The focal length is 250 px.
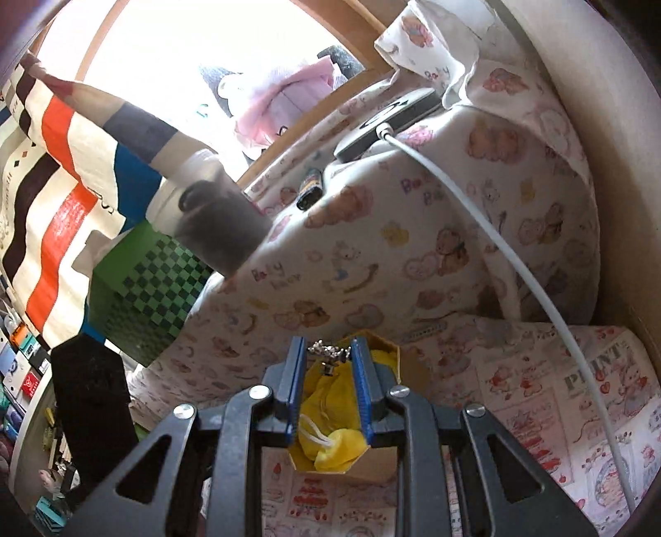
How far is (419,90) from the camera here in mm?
153

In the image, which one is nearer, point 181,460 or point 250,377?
point 181,460

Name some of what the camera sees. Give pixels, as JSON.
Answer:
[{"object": "white cable", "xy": [516, 264]}]

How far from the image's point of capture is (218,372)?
12.97 inches

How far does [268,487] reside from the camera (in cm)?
18.7

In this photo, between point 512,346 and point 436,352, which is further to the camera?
point 436,352

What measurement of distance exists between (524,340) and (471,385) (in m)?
0.057

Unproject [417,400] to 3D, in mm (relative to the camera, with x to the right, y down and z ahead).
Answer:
(29, 40, 73)

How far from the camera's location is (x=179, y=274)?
11.52 inches

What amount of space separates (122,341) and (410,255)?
0.399 metres

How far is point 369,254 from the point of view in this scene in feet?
0.571

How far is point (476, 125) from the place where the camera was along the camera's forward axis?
0.357 feet

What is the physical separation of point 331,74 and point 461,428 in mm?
411

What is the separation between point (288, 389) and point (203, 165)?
0.644 ft

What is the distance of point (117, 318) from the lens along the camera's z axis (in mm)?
238

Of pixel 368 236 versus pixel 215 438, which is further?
pixel 368 236

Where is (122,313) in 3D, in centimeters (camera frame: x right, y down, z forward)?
(-24.9, 4.2, 22.9)

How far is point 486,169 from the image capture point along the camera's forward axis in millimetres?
124
